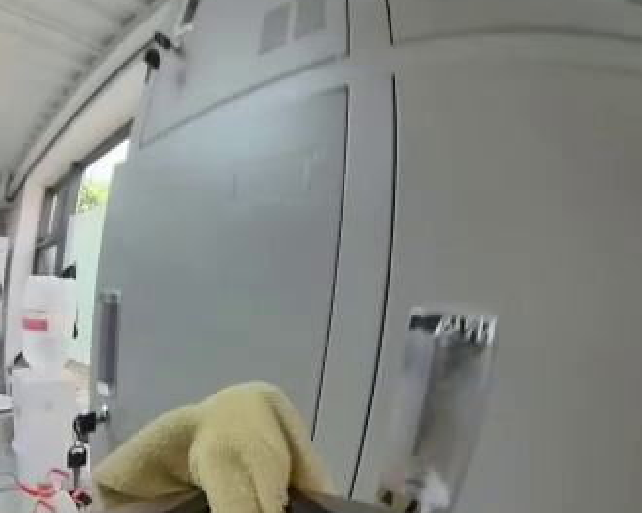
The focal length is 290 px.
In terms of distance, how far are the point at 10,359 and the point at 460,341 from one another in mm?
4128

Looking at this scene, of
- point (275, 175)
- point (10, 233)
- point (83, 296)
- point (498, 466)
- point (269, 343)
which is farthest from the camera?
point (10, 233)

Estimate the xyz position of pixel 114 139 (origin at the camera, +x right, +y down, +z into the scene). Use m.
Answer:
(-1.601, -1.062, 2.088)

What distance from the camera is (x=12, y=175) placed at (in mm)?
2760

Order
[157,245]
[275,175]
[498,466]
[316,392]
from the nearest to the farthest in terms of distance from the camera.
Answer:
[498,466] < [316,392] < [275,175] < [157,245]

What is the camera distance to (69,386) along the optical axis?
102.5 cm

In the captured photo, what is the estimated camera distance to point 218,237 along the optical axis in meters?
0.218

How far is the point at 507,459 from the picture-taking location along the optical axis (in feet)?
0.371

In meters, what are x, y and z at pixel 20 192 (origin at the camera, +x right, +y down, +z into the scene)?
(-3.541, -1.081, 2.586)

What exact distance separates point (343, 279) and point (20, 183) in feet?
15.145

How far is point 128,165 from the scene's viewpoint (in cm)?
29.3

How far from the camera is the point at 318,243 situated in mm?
185

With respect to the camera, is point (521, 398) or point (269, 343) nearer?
point (521, 398)

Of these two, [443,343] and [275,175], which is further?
[275,175]

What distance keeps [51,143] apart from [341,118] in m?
3.251

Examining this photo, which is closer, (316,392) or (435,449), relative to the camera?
(435,449)

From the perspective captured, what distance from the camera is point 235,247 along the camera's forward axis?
209 mm

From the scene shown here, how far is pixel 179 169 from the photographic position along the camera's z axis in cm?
26.0

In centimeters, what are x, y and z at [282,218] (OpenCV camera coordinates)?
(-2.5, -2.6, 20.0)

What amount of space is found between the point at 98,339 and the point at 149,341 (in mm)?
84

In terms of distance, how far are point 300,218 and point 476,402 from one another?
144 mm

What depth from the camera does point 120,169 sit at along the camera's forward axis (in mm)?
297

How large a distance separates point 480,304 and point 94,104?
2.500m
